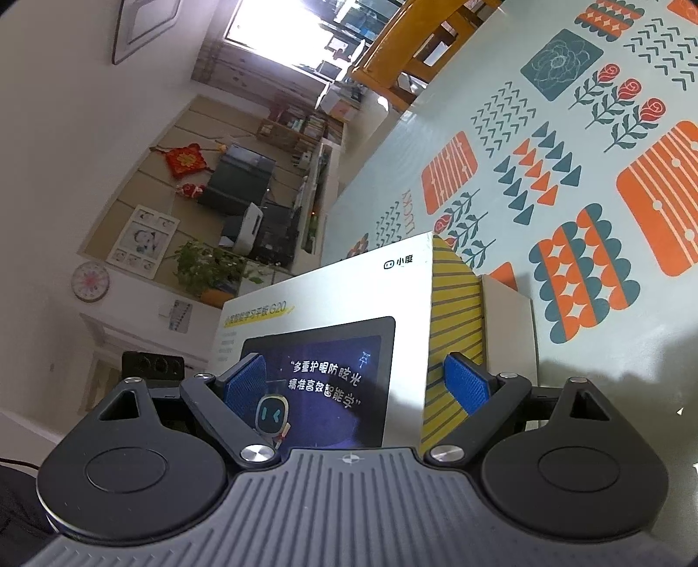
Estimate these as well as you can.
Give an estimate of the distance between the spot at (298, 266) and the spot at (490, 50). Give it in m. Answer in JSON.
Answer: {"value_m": 2.384}
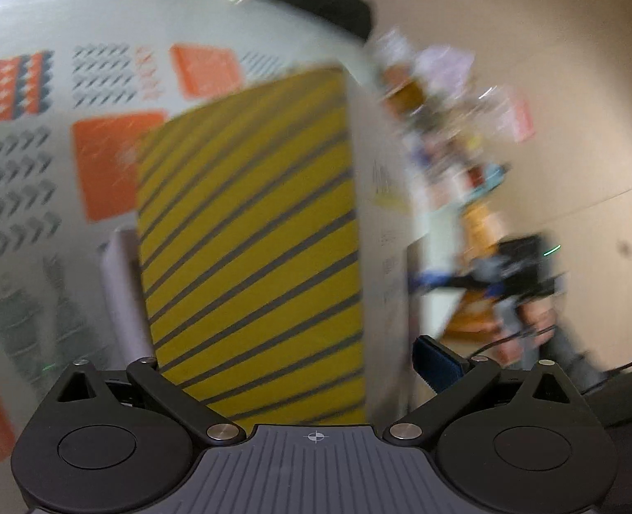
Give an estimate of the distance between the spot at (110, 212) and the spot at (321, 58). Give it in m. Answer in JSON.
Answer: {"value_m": 0.568}
